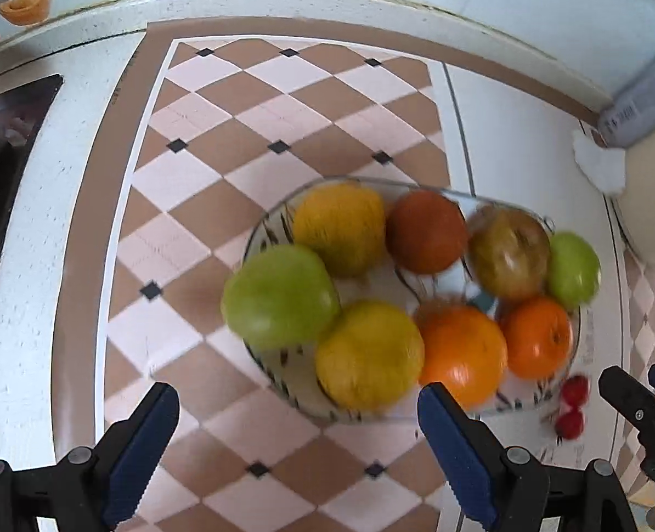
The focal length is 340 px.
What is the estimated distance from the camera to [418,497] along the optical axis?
20.4 centimetres

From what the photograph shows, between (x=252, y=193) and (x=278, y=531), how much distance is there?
0.251 metres

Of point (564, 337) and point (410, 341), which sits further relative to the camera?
point (564, 337)

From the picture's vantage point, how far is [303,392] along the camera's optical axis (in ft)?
0.619

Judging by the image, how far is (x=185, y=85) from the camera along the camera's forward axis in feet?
0.837

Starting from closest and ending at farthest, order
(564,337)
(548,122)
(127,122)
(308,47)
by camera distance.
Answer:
1. (564,337)
2. (127,122)
3. (308,47)
4. (548,122)

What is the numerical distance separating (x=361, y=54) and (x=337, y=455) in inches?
14.03

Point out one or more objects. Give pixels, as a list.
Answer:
- glass plate (289, 378)

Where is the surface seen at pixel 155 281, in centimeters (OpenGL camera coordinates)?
(-12.0, -0.9, -21.4)

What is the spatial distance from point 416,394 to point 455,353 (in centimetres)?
4.7

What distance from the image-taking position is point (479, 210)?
0.234 meters

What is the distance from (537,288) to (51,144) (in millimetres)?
424

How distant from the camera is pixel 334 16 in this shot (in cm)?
28.9

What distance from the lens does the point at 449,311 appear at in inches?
7.77

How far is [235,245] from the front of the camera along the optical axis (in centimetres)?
22.8

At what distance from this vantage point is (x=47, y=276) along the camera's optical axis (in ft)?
0.653

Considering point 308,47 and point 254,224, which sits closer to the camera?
point 254,224

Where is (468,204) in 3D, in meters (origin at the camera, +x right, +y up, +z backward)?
(0.106, 0.047, -0.236)
